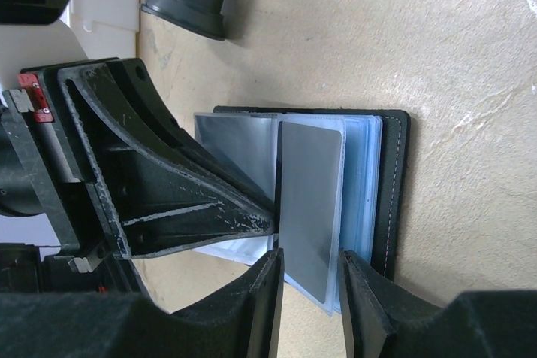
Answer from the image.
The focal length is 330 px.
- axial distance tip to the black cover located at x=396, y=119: 1.3 inches
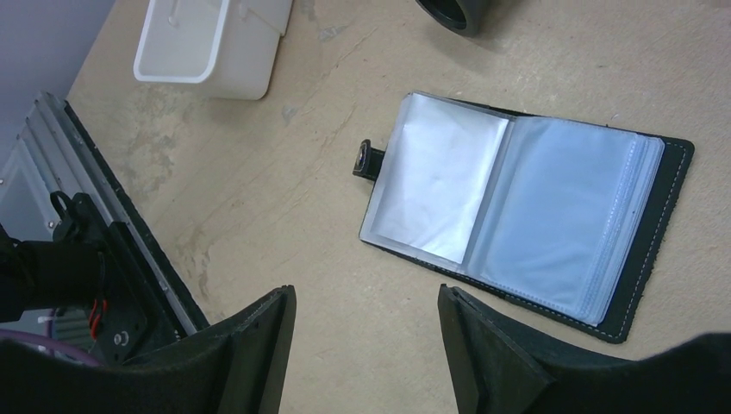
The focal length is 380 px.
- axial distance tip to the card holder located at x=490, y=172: 3.2 inches
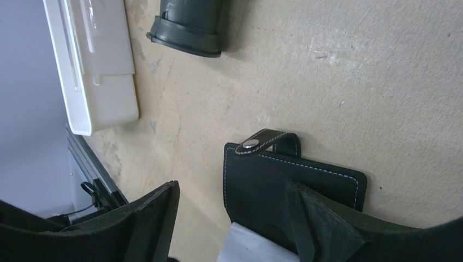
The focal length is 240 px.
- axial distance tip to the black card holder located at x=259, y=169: 0.7 inches
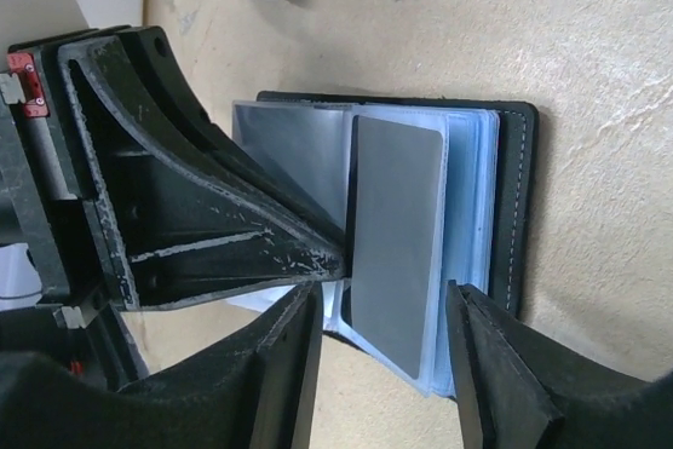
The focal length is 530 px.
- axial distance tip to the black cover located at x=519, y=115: 1.6 inches
